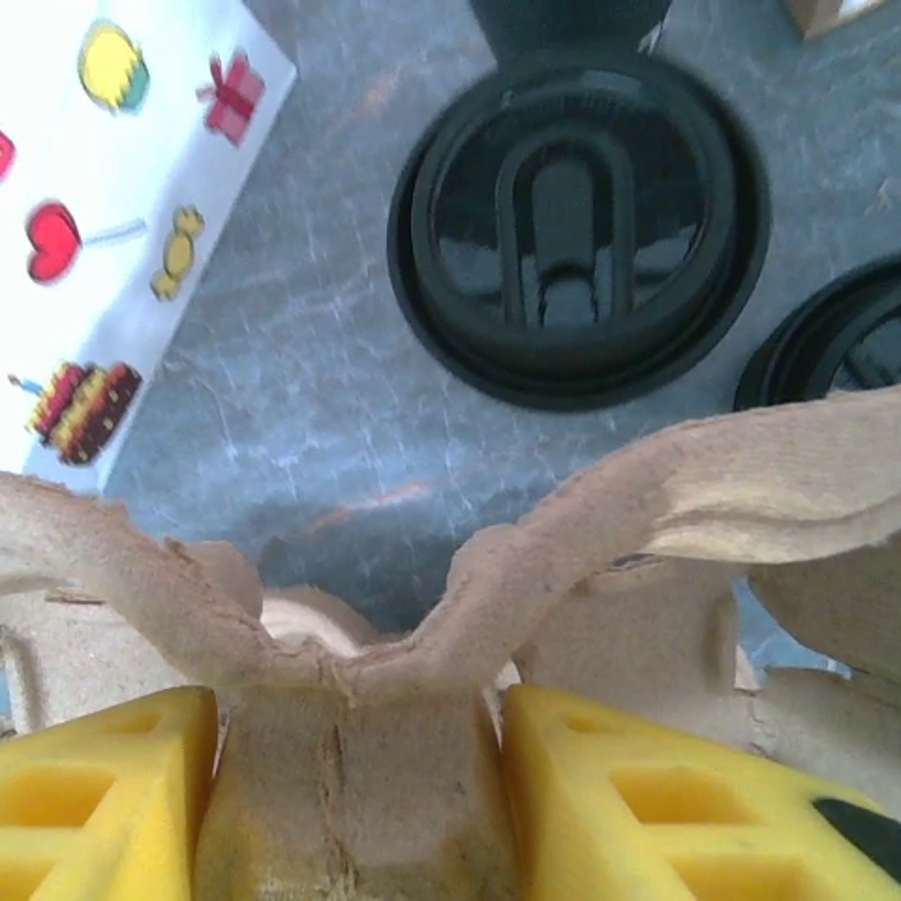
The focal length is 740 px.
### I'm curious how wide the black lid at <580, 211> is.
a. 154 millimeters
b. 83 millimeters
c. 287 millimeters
b

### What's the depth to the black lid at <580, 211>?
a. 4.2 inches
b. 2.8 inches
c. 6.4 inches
c

